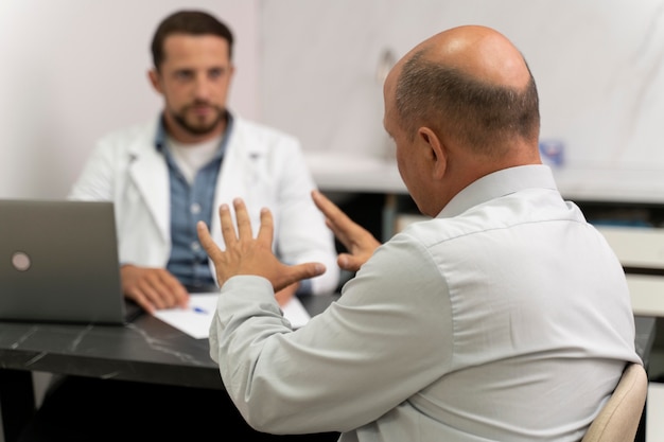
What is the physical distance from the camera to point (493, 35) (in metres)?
1.13

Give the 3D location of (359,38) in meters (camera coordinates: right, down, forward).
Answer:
(0.11, -0.72, 3.33)

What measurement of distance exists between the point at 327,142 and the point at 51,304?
75.6 inches

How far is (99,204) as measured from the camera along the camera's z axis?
160cm

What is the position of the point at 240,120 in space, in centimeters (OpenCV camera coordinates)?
(-27, -30, 250)

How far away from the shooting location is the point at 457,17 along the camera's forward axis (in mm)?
3193

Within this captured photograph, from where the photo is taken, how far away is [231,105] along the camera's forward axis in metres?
3.35

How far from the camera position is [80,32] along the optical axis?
2.49 meters

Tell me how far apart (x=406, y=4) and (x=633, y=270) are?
1324 mm

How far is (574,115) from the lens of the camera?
10.2 ft

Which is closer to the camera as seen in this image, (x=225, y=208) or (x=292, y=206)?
(x=225, y=208)

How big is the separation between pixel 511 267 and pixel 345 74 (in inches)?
96.2

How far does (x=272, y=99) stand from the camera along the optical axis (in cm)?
350

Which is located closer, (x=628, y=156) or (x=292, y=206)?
(x=292, y=206)

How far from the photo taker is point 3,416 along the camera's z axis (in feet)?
5.40

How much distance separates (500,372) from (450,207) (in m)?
0.24

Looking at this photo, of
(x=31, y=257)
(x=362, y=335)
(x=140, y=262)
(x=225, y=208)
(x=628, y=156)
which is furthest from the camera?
(x=628, y=156)

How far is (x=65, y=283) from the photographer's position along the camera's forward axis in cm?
167

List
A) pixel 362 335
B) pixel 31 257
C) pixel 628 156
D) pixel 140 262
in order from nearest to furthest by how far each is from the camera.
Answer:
1. pixel 362 335
2. pixel 31 257
3. pixel 140 262
4. pixel 628 156

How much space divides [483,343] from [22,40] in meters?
1.71

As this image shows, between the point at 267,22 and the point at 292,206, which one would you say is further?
the point at 267,22

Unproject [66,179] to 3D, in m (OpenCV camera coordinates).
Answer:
(-0.80, -0.12, 2.53)

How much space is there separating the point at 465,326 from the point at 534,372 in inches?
4.3
